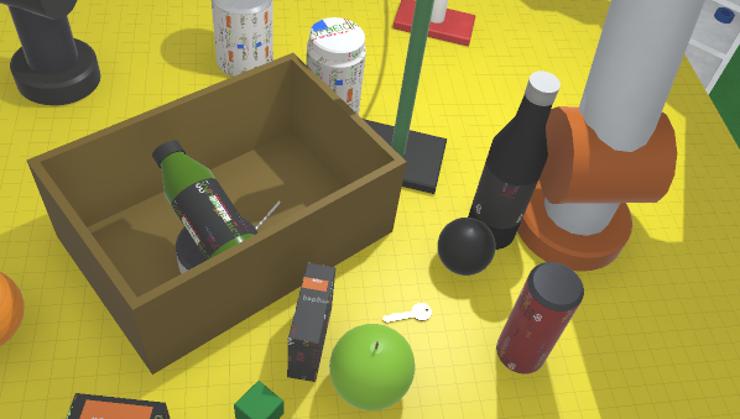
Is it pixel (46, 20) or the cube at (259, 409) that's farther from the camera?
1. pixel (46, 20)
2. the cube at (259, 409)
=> 1. pixel (46, 20)
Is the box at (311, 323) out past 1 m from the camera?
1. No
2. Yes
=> 1. No
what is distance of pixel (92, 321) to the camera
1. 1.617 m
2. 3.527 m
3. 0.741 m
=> 3. 0.741 m
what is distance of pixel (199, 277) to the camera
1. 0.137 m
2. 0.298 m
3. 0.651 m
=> 3. 0.651 m
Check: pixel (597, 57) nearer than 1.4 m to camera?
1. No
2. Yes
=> 2. Yes
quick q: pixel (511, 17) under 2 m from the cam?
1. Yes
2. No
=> 1. Yes
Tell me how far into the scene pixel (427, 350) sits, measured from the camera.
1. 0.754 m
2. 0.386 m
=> 1. 0.754 m
